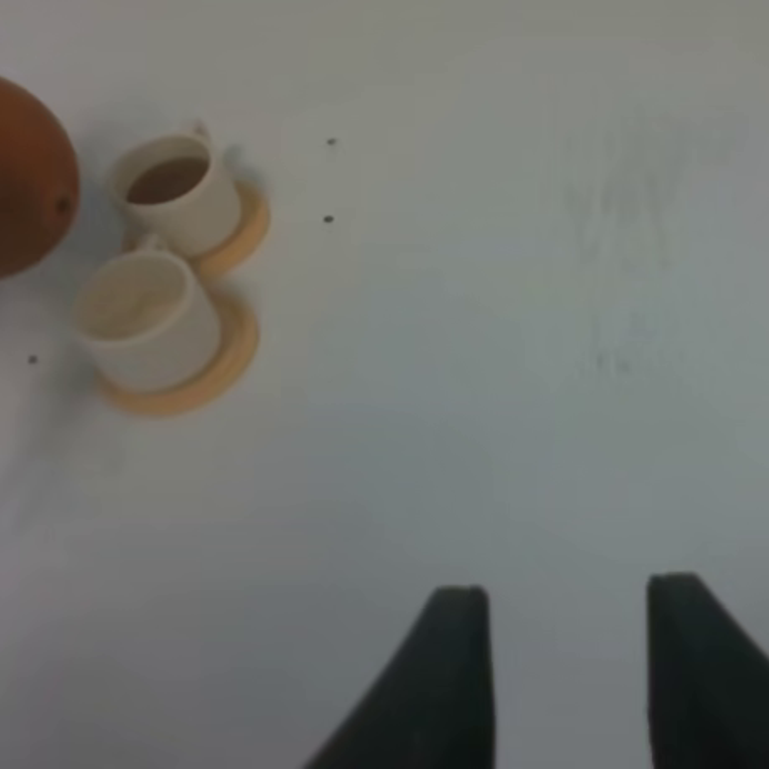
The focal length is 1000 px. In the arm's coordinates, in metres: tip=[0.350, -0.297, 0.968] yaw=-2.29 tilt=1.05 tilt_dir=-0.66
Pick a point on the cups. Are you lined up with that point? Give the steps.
Cups: pixel (142, 310)
Where the gripper would land, going straight down: below the image
Offset right in the image ≈ -0.212 m
Offset up in the image ≈ 0.276 m
Image right, in the arm's axes = (cos(yaw), sin(yaw)) = (cos(-2.29), sin(-2.29)) = (-0.659, -0.752)
Image up, in the arm's axes = (-sin(yaw), cos(yaw)) = (0.752, -0.659)
Move = offset right × image right + offset up × image up = -0.212 × (-0.659, -0.752) + 0.276 × (0.752, -0.659) = (0.347, -0.022) m
New position = tip + move = (0.350, -0.297) + (0.347, -0.022) = (0.697, -0.319) m
Length of the move = √(0.347² + (-0.022)²) = 0.348 m
Lined up (within 0.02 m)? 0.348 ≥ 0.02, so no
